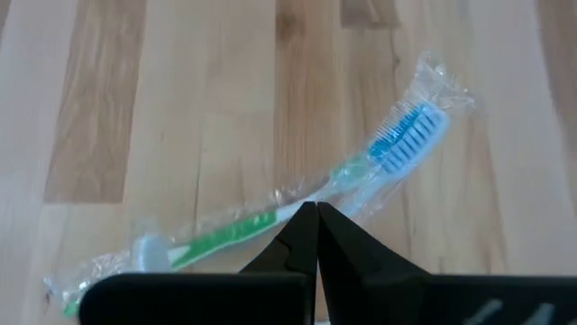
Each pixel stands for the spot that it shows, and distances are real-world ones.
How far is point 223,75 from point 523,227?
0.200 metres

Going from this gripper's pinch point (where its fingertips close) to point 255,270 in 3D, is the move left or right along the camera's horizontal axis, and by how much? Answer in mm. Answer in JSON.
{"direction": "left", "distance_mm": 17}

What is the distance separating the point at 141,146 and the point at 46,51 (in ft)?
0.307

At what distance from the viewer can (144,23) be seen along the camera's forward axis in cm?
19.3

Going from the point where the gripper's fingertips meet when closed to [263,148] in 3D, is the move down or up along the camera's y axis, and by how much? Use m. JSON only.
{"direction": "up", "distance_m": 0.027}

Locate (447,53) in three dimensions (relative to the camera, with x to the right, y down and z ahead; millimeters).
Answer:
(104, -72, 190)

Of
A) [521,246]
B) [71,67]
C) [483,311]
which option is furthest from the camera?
[71,67]

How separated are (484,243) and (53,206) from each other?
0.247 metres

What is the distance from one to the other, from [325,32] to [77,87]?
0.162m

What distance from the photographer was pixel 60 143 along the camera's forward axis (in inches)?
6.88

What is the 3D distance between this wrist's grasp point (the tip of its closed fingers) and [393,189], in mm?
79

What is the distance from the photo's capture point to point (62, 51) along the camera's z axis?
0.616 feet

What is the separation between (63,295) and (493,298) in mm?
199

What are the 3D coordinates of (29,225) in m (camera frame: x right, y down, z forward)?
(-0.148, 0.035, 0.165)

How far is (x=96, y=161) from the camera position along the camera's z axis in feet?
0.567

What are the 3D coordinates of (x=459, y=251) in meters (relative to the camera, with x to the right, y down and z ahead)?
(0.096, 0.049, 0.163)

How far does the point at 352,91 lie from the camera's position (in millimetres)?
183

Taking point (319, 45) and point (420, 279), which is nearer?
point (420, 279)

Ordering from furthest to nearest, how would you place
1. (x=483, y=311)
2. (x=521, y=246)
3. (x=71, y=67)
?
1. (x=71, y=67)
2. (x=521, y=246)
3. (x=483, y=311)

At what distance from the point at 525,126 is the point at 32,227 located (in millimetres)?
298

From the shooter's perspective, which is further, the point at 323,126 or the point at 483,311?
the point at 323,126

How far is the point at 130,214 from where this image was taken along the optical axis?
0.166 metres

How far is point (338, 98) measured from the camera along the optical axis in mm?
182

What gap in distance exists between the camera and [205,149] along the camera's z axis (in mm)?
175

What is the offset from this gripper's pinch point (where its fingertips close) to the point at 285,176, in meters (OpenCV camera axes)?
(-0.013, -0.011, 0.062)

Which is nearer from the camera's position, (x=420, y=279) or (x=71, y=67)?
(x=420, y=279)

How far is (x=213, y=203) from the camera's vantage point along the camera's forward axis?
6.61 inches
